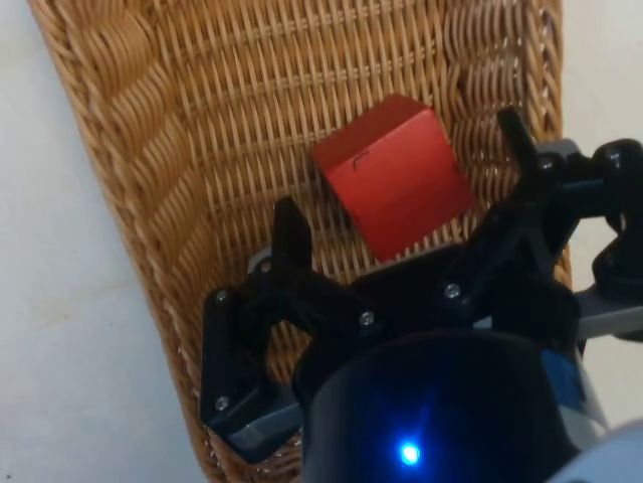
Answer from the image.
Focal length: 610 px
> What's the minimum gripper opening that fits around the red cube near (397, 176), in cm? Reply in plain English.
The red cube near (397, 176) is approximately 4.9 centimeters in width.
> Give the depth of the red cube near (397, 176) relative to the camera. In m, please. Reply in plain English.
The red cube near (397, 176) lies at roughly 0.247 meters from the camera.
